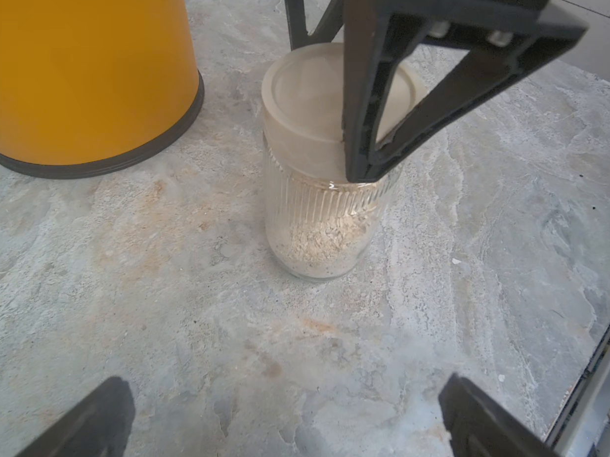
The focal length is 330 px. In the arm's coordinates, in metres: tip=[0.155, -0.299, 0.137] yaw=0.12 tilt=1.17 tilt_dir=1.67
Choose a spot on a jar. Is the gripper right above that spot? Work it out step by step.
Jar: pixel (324, 212)
Where the gripper would land: (279, 442)
Error right in the picture ≈ 0.020 m
Error up in the picture ≈ 0.087 m
Picture right, in the arm's axes = (cos(yaw), sin(yaw)) = (cos(0.12), sin(0.12)) = (0.993, 0.120)
Picture up, in the arm's axes = (-sin(yaw), cos(yaw)) = (-0.120, 0.993)
Move = error right · picture right + error up · picture up = 0.020 · (0.993, 0.120) + 0.087 · (-0.120, 0.993) = (0.009, 0.089) m
Goal = tip + move = (0.155, -0.299) + (0.009, 0.089) = (0.164, -0.210) m
Distance to move = √(0.009² + 0.089²) = 0.089 m
Lined up (within 0.02 m)? 0.089 ≥ 0.02, so no
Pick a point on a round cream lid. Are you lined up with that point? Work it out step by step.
Round cream lid: pixel (304, 78)
Where the gripper would land: (279, 442)
Error right in the picture ≈ 0.006 m
Error up in the picture ≈ 0.123 m
Picture right, in the arm's axes = (cos(yaw), sin(yaw)) = (cos(0.12), sin(0.12)) = (0.993, 0.120)
Picture up, in the arm's axes = (-sin(yaw), cos(yaw)) = (-0.120, 0.993)
Move = error right · picture right + error up · picture up = 0.006 · (0.993, 0.120) + 0.123 · (-0.120, 0.993) = (-0.009, 0.123) m
Goal = tip + move = (0.155, -0.299) + (-0.009, 0.123) = (0.146, -0.176) m
Distance to move = √((-0.009)² + 0.123²) = 0.123 m
Lined up (within 0.02 m)? 0.123 ≥ 0.02, so no
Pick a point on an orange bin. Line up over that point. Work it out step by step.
Orange bin: pixel (50, 39)
Where the gripper would land: (279, 442)
Error right in the picture ≈ -0.162 m
Error up in the picture ≈ 0.199 m
Picture right, in the arm's axes = (cos(yaw), sin(yaw)) = (cos(0.12), sin(0.12)) = (0.993, 0.120)
Picture up, in the arm's axes = (-sin(yaw), cos(yaw)) = (-0.120, 0.993)
Move = error right · picture right + error up · picture up = -0.162 · (0.993, 0.120) + 0.199 · (-0.120, 0.993) = (-0.185, 0.178) m
Goal = tip + move = (0.155, -0.299) + (-0.185, 0.178) = (-0.030, -0.121) m
Distance to move = √((-0.185)² + 0.178²) = 0.257 m
Already lined up (within 0.02 m)? 0.257 ≥ 0.02, so no
